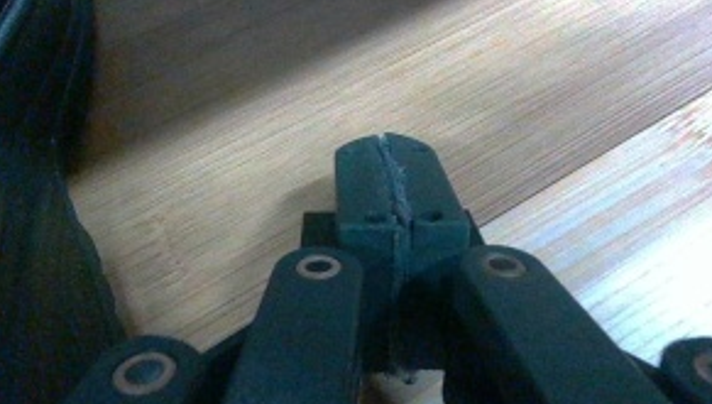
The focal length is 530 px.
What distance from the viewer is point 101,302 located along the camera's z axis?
0.351ft

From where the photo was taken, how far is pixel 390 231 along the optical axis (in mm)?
77

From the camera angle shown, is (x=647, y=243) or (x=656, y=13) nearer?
(x=647, y=243)

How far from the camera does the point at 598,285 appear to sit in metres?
0.108

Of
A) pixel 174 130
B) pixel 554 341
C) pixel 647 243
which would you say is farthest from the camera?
pixel 174 130

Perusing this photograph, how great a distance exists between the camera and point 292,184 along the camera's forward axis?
12.3 cm

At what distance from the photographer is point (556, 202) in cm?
11.5

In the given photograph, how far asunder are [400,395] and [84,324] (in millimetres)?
55

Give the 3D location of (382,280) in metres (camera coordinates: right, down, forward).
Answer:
(0.004, 0.011, 0.080)

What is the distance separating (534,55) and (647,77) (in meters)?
0.027

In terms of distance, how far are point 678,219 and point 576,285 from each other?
0.089 feet

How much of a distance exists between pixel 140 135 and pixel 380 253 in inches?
3.32

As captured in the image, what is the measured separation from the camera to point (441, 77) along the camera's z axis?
0.135 meters

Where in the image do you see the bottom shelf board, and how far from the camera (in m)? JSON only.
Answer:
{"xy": [546, 30], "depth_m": 0.139}

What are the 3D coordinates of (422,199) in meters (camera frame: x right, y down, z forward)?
(0.010, 0.000, 0.082)

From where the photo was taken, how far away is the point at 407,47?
141 mm

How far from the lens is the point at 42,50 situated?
125 mm

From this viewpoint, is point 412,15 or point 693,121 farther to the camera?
point 412,15
